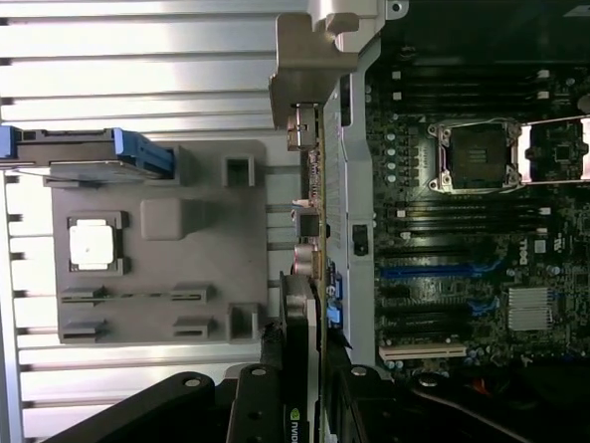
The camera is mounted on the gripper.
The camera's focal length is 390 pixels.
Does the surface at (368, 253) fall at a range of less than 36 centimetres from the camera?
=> yes
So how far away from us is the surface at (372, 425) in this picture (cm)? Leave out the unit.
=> 8.0
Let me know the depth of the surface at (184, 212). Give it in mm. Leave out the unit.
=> 272
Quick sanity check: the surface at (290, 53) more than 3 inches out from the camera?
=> yes
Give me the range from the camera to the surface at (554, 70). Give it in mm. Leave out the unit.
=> 405
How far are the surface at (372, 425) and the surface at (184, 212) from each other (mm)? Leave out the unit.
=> 218
